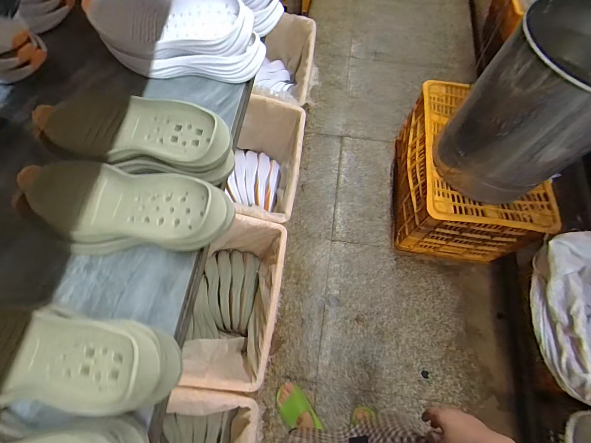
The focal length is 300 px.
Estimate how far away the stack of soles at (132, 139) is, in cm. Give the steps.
Opposite edges: (31, 114), (232, 144)
Real size ≈ 31.4 cm
Size in pixels = √((232 - 31)² + (144 - 114)²) = 203 px
Depth = focal length × real size / size in pixels = 300 × 31.4 / 203 = 46.4 cm
